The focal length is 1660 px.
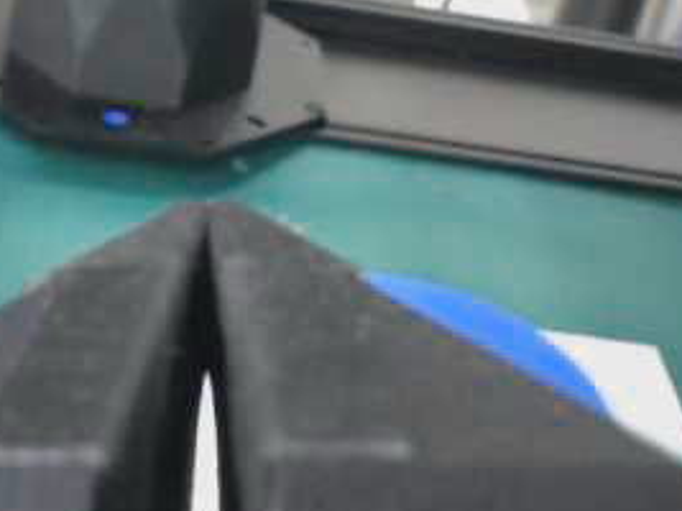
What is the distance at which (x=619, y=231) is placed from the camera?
2.378 feet

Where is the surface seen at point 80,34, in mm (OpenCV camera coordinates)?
(-100, -85, 634)

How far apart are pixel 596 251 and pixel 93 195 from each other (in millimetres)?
215

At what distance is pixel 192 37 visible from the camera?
639 millimetres

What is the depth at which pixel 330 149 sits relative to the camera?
75.1 centimetres

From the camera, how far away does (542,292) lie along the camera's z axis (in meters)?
0.68

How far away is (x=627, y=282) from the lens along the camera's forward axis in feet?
2.26

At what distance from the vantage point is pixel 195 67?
0.65 m

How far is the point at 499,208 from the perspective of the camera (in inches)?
28.68

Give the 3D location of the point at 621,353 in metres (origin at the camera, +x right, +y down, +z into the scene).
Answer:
(0.106, 0.037, 0.642)

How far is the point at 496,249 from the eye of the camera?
699 mm

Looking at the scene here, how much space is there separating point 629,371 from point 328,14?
0.28 m

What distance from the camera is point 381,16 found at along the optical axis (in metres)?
0.83

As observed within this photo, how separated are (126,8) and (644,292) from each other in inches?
9.41

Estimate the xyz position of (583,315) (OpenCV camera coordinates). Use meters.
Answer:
(0.095, 0.024, 0.665)
